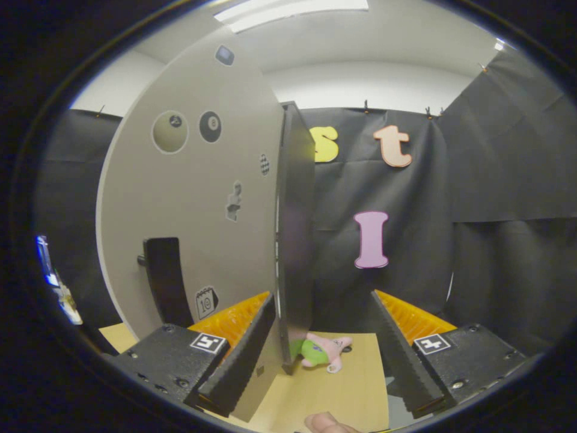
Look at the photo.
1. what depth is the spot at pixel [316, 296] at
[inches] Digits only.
37.0
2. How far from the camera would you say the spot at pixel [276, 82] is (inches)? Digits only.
52.5
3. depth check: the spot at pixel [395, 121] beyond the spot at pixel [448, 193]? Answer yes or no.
Yes.
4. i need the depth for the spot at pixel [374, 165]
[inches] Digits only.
34.6
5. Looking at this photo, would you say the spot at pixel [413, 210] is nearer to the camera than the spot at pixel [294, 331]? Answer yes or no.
No.
